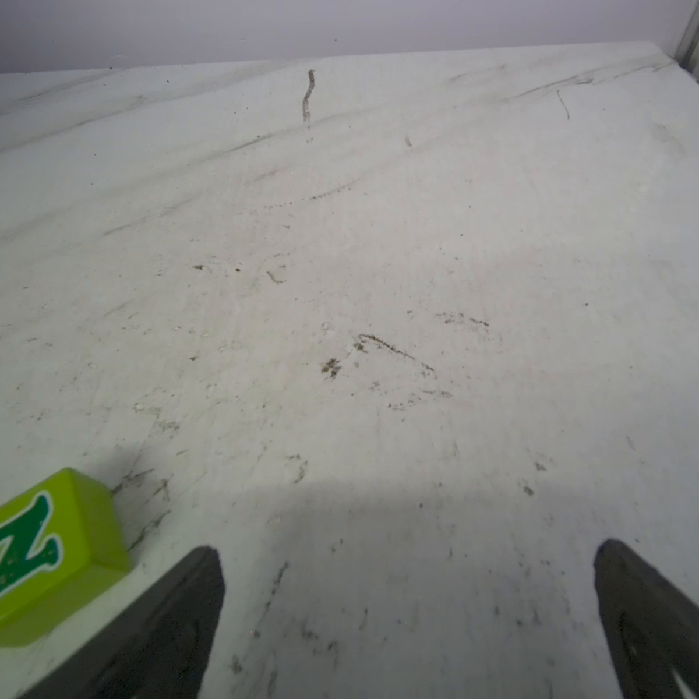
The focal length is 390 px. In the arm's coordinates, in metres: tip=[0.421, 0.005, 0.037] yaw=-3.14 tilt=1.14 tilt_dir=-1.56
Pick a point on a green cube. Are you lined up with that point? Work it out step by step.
Green cube: pixel (42, 554)
Going straight down, the gripper lands at: (405, 582)
Gap right in the picture ≈ -0.092 m
Gap up in the picture ≈ 0.002 m
Picture right, in the arm's axes = (cos(yaw), sin(yaw)) = (cos(-3.14), sin(-3.14)) = (-1.000, -0.002)
Picture up, in the arm's axes = (-sin(yaw), cos(yaw)) = (0.002, -1.000)
Move = gap right × picture right + gap up × picture up = -0.092 × (-1.000, -0.002) + 0.002 × (0.002, -1.000) = (0.092, -0.002) m
New position = tip + move = (0.421, 0.005) + (0.092, -0.002) = (0.513, 0.003) m
Length of the move = √(0.092² + (-0.002)²) = 0.092 m
Lined up (within 0.02 m)? 0.092 ≥ 0.02, so no
